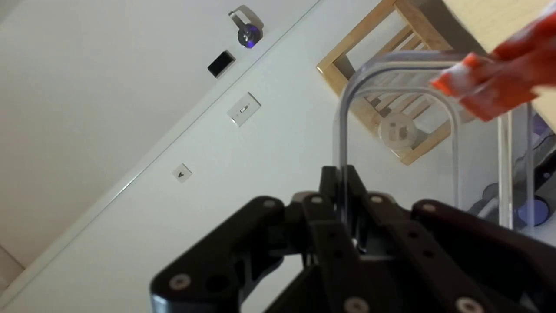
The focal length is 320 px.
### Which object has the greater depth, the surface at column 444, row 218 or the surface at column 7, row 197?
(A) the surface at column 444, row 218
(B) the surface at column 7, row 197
B

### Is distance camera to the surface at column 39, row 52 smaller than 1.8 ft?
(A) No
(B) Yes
A

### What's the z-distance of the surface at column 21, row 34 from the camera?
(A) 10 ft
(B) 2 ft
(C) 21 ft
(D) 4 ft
D

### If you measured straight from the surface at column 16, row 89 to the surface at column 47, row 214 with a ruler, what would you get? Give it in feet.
2 ft

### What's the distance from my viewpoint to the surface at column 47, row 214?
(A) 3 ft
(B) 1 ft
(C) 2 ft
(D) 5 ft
D

